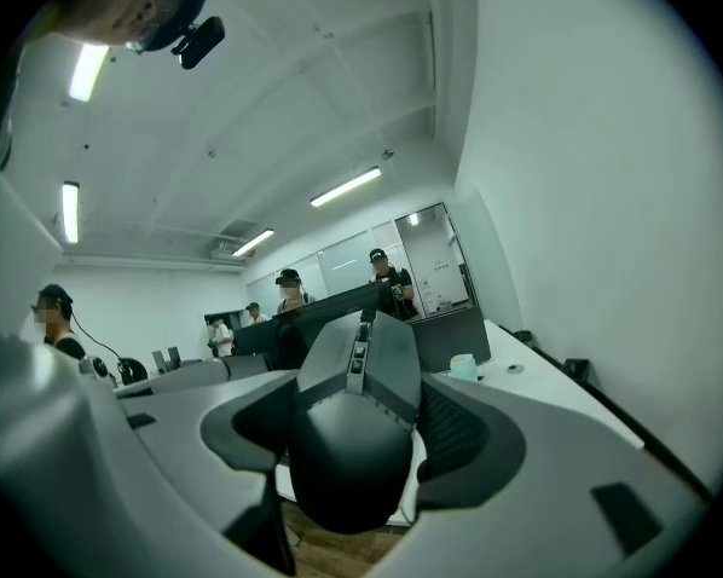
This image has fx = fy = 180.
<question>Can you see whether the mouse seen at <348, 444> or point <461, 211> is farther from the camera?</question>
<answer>The more distant is point <461, 211>.</answer>
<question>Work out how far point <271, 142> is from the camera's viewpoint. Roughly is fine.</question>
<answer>Approximately 1.9 m.</answer>
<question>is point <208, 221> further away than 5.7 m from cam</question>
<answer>Nope.</answer>
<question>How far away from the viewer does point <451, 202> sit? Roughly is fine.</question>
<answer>2.6 m from the camera.</answer>
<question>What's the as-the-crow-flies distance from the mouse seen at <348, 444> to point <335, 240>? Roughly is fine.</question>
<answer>3.4 m or so.</answer>
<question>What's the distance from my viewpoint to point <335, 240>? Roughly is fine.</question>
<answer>Approximately 3.3 m.</answer>
